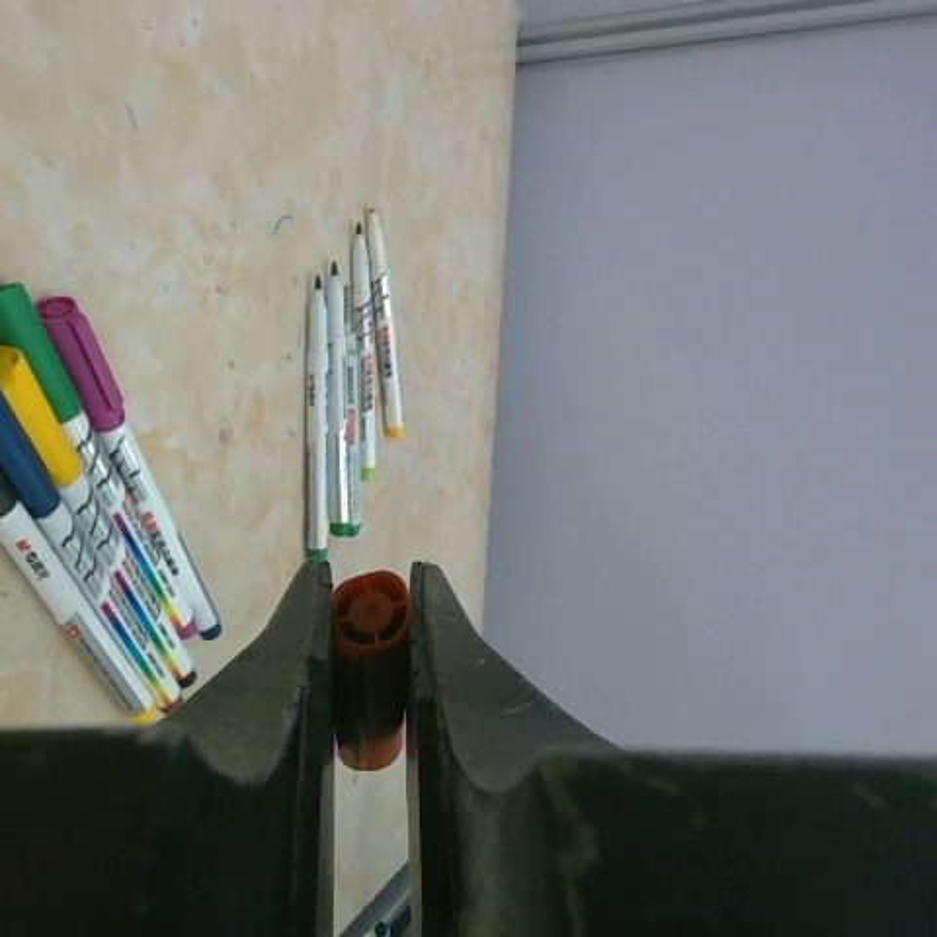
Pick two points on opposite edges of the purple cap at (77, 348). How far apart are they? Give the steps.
Actual size ≈ 4.2 cm
Opposite edges: (53, 297), (116, 429)
Size in pixels = √((116 − 53)² + (429 − 297)²) = 146 px
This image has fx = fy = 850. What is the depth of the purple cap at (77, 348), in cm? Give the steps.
Distance from the camera = focal length × actual size / size in pixels = 850 × 4.2 / 146 = 24.5 cm
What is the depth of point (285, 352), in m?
0.378
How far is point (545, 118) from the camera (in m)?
0.832
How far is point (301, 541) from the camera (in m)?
0.401
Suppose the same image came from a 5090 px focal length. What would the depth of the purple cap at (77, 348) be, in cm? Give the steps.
Distance from the camera = focal length × actual size / size in pixels = 5090 × 4.2 / 146 = 146.4 cm
